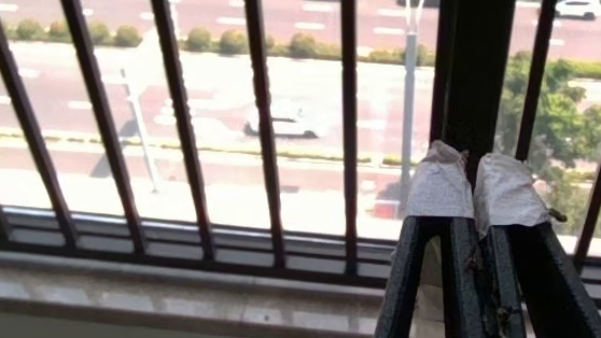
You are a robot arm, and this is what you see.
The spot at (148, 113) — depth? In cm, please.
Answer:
114.5 cm.
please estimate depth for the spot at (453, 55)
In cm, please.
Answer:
91.8 cm.
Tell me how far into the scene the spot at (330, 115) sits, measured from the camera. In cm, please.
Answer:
106.7 cm.
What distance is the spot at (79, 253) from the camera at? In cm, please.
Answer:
131.7 cm.
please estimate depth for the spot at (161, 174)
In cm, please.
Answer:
123.4 cm.
